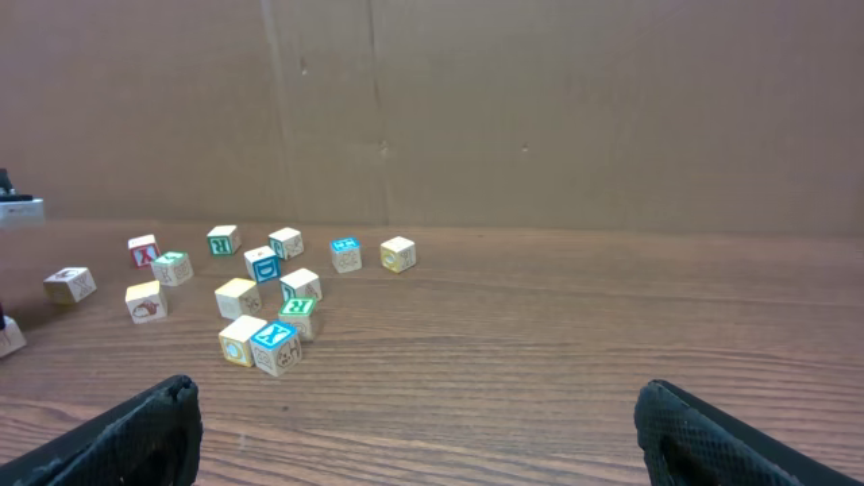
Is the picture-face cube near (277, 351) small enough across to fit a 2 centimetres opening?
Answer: No.
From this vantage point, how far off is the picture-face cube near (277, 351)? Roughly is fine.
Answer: About 36 centimetres.
